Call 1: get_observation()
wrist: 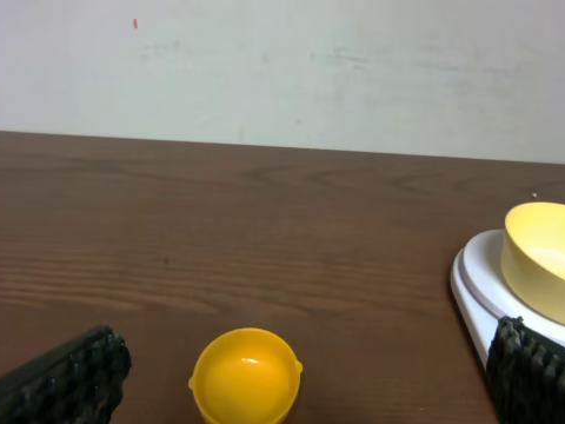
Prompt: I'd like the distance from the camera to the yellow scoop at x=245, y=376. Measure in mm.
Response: 256

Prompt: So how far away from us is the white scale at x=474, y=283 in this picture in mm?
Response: 306

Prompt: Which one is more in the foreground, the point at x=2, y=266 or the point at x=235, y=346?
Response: point at x=235, y=346

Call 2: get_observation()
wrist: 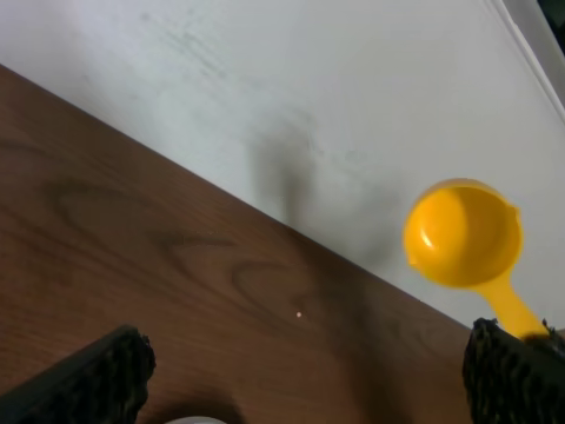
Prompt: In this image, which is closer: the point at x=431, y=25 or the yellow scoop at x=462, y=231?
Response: yellow scoop at x=462, y=231

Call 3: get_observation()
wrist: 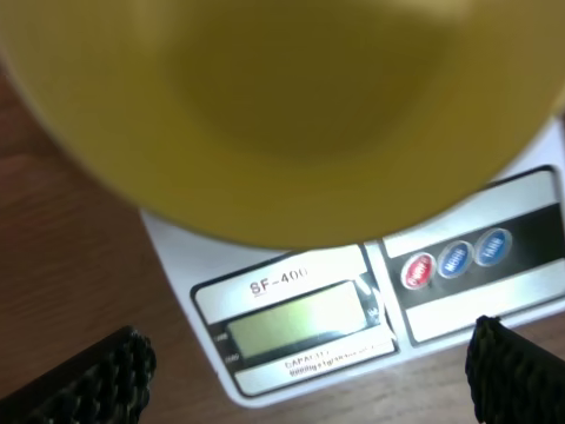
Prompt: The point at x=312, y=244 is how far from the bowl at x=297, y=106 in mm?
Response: 54

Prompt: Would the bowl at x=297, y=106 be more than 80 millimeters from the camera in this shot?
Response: yes

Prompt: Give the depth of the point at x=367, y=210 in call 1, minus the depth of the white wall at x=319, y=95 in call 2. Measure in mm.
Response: 87

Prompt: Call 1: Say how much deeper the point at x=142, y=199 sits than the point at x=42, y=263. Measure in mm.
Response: 101

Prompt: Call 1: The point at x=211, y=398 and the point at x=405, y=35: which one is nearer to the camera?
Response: point at x=211, y=398

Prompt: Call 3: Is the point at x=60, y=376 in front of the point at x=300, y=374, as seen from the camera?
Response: yes

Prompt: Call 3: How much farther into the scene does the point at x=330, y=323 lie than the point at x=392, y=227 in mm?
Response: 74

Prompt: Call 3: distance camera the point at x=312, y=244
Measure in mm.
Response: 75

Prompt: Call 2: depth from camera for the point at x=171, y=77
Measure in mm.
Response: 371

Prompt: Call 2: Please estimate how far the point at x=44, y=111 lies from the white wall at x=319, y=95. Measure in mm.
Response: 266

